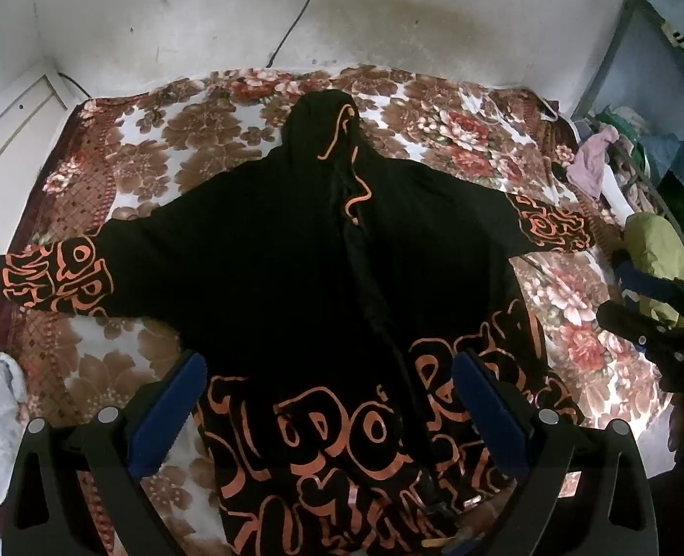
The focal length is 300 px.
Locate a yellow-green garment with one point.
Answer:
(658,259)

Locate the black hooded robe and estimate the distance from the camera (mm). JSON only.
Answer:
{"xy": [295, 279], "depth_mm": 453}

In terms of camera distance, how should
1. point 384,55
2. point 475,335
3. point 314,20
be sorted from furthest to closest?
1. point 384,55
2. point 314,20
3. point 475,335

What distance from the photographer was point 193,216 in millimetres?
479

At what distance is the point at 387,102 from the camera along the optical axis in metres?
0.789

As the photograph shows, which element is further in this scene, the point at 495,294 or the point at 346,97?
the point at 346,97

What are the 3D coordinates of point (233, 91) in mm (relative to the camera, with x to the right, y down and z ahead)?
(-303, -526, 697)

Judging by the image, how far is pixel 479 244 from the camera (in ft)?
1.793

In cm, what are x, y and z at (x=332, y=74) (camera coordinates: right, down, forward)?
(-2.4, -63.2, 78.8)

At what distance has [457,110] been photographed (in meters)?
0.836

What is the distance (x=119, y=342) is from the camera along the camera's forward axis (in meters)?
0.367

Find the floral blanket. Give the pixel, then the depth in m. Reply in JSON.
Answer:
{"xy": [207, 131], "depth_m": 0.639}

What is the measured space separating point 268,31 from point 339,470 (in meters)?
1.030

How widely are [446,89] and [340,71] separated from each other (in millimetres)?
357

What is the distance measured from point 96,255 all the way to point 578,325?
990 mm

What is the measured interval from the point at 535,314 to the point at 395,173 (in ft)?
1.363

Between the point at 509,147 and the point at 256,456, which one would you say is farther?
the point at 509,147

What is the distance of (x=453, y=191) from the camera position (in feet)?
2.060

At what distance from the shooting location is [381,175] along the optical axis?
23.70 inches

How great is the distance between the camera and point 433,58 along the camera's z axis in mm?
795
